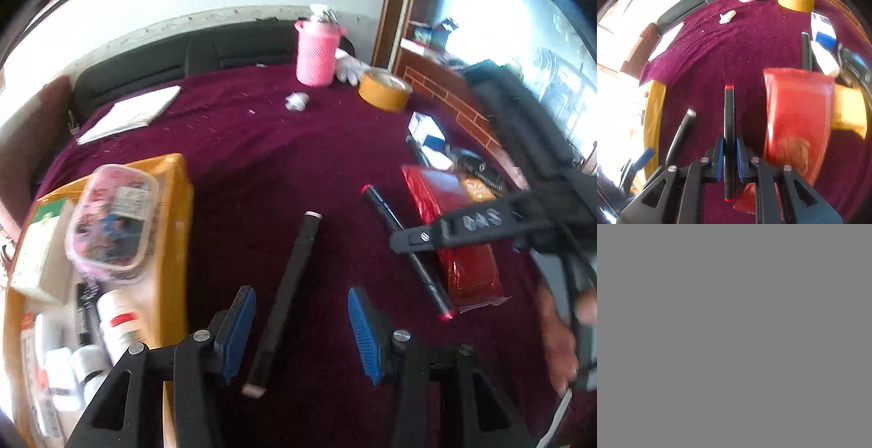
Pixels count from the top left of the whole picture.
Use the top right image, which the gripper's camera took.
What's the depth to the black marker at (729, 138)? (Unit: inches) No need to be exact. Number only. 4
